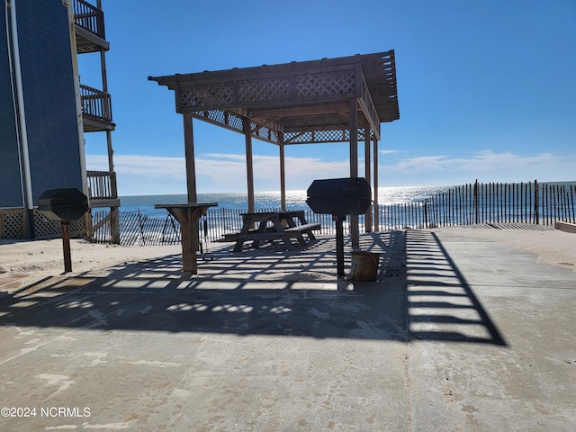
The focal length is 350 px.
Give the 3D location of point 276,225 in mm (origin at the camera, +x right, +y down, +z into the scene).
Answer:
(-266, 223, 8312)

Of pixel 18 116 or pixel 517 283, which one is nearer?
pixel 517 283

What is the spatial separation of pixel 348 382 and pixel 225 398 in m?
0.70

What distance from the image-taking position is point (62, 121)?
39.8 ft

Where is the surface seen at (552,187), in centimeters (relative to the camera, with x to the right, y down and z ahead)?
(1409, -151, 1875)

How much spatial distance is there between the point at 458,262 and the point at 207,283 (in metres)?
3.99

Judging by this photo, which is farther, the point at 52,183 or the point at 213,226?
the point at 213,226

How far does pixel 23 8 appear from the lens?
10969 mm

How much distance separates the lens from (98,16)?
13641mm

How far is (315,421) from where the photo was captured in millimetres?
1661

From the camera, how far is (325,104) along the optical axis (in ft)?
27.4

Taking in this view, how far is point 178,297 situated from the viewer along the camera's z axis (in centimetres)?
401

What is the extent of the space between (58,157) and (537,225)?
17232 millimetres

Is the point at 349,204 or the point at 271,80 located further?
the point at 271,80

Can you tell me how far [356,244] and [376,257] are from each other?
295 cm

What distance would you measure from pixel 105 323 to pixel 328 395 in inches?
89.8

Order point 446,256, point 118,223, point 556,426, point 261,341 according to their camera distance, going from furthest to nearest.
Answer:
point 118,223 → point 446,256 → point 261,341 → point 556,426

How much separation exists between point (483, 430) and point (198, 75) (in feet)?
24.8

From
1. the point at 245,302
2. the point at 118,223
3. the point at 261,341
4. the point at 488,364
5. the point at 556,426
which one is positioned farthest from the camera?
the point at 118,223

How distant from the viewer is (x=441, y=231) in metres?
11.1

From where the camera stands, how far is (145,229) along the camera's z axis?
2517cm

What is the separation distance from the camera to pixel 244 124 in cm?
1030

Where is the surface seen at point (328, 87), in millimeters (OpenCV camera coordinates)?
(796, -2493, 6832)
